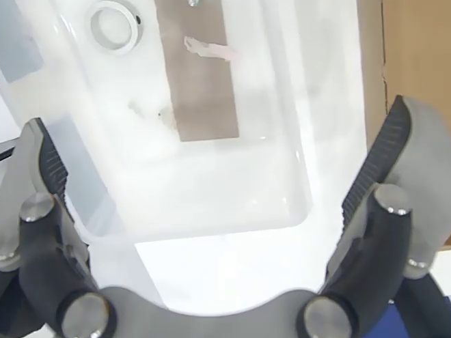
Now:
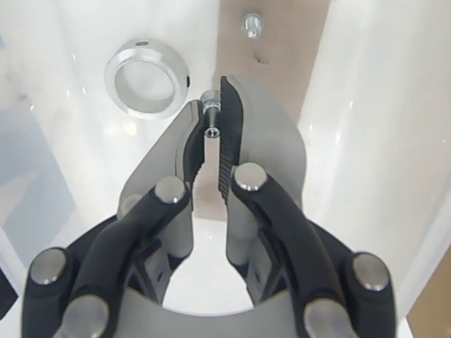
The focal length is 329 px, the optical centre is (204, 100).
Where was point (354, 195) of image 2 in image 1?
[288, 89]
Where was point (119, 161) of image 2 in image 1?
[109, 97]
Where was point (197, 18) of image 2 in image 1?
out of view
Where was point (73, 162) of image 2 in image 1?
[78, 106]
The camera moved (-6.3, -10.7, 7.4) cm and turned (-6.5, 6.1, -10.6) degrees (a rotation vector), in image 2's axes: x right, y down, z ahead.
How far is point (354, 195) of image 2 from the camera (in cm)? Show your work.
In image 1: (288, 89)
Lens distortion: small
Corrected for the turn = (288, 89) rotated by (6.5, -6.1, 10.6) degrees = (256, 64)
Disparity in y = 64 − 195 = -131 px
Pixels from centre = 64 − 100 = -36 px
Depth = (focal length × move down − pixels from centre × move ahead) / disparity = (329 × (-10.7) − (-36) × 7.4) / (-131) = (-3520.3 − (-266.4)) / (-131) = -3253.9 / (-131) = 24.8 cm
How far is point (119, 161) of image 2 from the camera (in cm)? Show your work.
In image 1: (109, 97)
Lens distortion: small
Corrected for the turn = (109, 97) rotated by (6.5, -6.1, 10.6) degrees = (74, 37)
Disparity in y = 37 − 161 = -124 px
Pixels from centre = 37 − 100 = -63 px
Depth = (focal length × move down − pixels from centre × move ahead) / disparity = (329 × (-10.7) − (-63) × 7.4) / (-124) = (-3520.3 − (-466.2)) / (-124) = -3054.1 / (-124) = 24.6 cm
